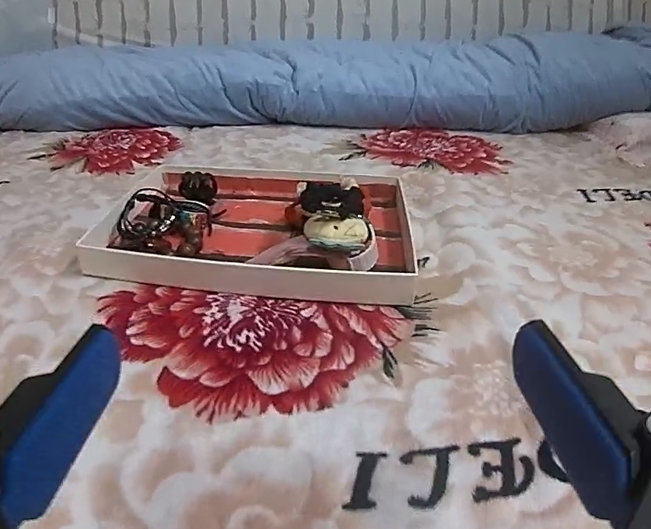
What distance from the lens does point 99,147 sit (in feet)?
2.628

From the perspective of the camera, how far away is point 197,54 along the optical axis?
3.190ft

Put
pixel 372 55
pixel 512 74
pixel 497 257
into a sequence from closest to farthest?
1. pixel 497 257
2. pixel 512 74
3. pixel 372 55

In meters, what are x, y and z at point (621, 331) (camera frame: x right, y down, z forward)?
(0.265, 0.071, 0.372)

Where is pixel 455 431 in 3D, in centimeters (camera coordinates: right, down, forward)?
(8.7, 11.5, 30.3)

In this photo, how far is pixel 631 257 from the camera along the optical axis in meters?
0.481

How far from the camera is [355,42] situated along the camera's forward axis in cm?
106.2

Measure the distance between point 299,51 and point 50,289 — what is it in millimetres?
796

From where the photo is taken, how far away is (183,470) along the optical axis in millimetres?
268

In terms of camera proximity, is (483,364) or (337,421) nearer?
(337,421)

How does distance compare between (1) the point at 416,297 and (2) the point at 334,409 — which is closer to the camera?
(2) the point at 334,409

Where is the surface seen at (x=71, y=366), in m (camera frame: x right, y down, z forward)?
(-0.052, 0.023, 0.088)

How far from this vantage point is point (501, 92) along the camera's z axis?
891 millimetres

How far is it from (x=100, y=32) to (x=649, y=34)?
5.108 ft

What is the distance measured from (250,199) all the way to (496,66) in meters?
0.644

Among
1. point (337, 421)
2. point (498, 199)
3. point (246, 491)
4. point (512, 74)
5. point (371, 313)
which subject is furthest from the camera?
point (512, 74)

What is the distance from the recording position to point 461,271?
0.470 m

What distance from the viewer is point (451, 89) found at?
90.0cm

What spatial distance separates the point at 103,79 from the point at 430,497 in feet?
3.296

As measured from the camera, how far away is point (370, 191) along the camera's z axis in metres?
0.627

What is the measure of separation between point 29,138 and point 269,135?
54.6cm

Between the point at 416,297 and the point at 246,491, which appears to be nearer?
the point at 246,491

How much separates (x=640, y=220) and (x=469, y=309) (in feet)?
1.162
